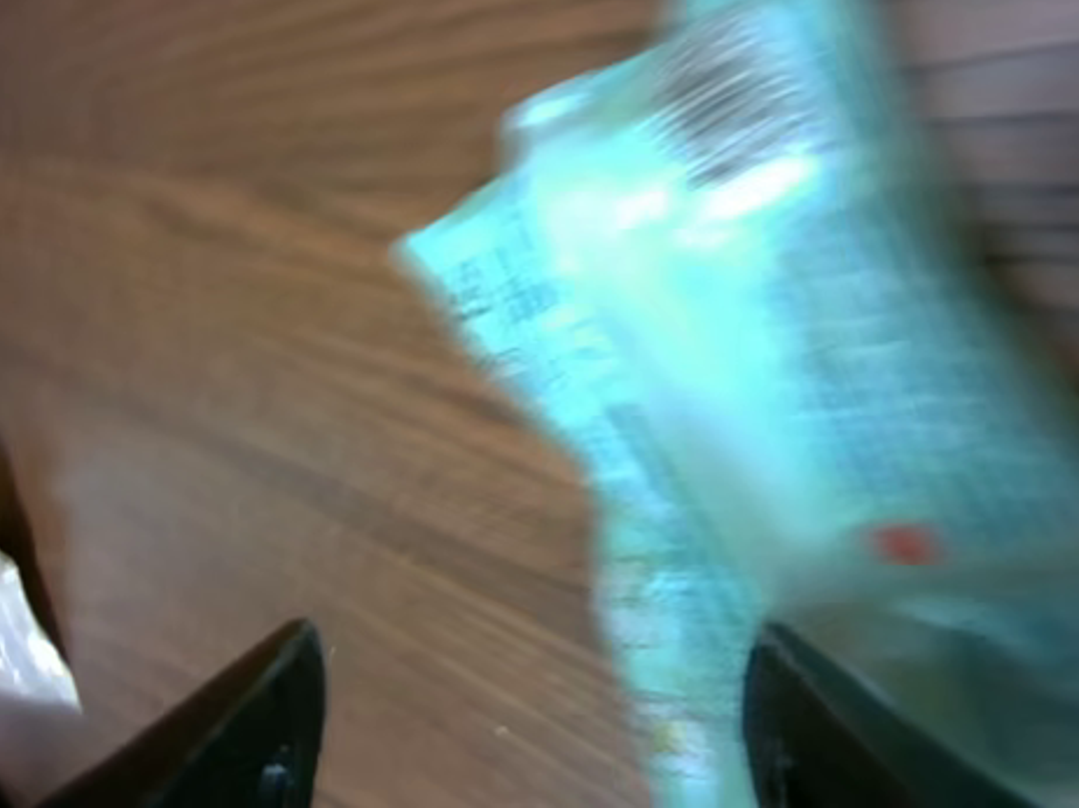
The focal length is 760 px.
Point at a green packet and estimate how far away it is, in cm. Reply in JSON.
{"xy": [711, 290], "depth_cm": 10.8}
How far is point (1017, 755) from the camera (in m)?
0.098
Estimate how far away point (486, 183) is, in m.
0.150
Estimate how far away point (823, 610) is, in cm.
11.0
